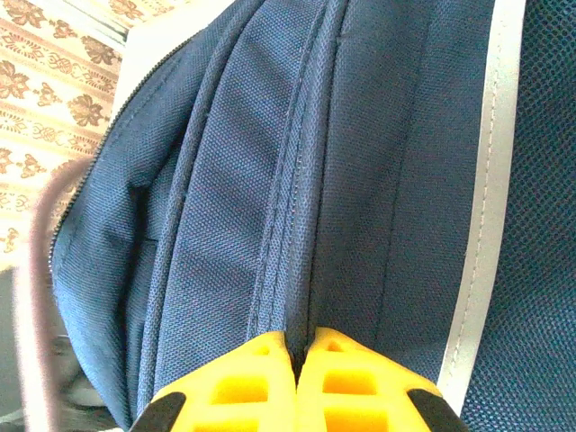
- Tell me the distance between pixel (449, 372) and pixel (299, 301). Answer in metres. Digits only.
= 0.060
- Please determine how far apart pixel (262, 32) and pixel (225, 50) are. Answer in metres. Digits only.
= 0.014
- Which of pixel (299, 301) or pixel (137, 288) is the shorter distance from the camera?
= pixel (299, 301)
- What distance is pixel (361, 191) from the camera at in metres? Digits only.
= 0.104
